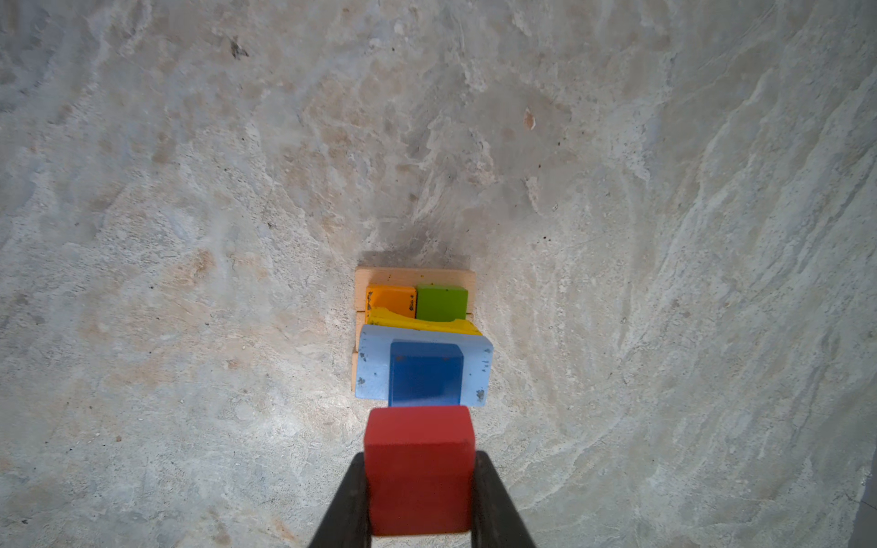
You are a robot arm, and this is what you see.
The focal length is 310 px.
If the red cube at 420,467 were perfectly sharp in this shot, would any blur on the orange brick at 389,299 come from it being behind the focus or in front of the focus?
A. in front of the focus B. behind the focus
B
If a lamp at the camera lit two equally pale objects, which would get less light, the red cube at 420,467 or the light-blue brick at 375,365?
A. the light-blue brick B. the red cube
A
